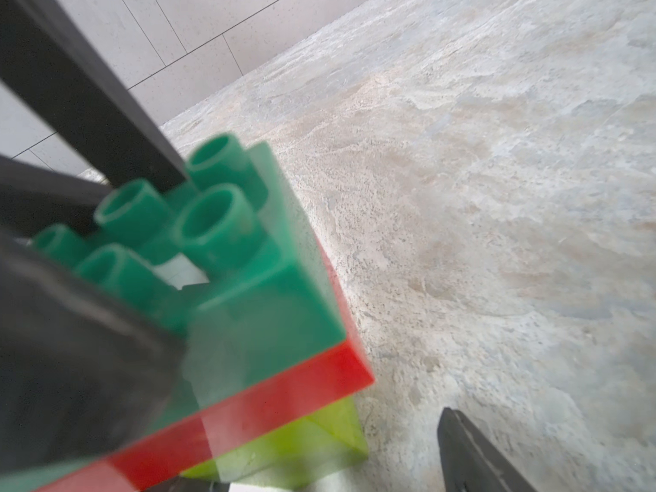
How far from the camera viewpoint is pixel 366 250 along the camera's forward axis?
0.162 metres

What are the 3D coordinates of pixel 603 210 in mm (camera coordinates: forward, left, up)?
(126, -122, 14)

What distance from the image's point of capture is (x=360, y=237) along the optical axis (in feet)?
0.558

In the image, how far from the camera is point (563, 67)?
0.643ft

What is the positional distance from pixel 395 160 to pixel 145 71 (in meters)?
0.463

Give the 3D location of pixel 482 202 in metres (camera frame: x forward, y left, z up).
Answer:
(0.153, -0.082, 0.021)

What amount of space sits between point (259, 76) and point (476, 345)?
441 millimetres

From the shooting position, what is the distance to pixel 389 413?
10.7cm

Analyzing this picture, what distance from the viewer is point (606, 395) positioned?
0.291 feet

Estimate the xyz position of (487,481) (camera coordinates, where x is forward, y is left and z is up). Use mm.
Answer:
(63, -36, -50)

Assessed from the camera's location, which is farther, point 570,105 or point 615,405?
point 570,105

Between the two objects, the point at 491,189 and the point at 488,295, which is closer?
the point at 488,295

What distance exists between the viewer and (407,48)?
306 millimetres

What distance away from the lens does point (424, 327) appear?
12.3cm

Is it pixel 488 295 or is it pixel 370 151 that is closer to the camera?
pixel 488 295

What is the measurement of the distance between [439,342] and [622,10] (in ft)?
0.896

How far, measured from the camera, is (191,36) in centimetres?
46.1

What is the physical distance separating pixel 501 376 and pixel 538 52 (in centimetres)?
23.1

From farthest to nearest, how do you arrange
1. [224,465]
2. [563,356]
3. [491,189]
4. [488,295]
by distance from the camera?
[491,189], [488,295], [563,356], [224,465]

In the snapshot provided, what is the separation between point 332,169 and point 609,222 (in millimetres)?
161

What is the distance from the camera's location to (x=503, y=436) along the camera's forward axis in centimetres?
9.1

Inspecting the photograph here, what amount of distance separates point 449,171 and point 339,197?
0.232 feet

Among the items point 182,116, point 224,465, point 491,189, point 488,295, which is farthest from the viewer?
point 182,116
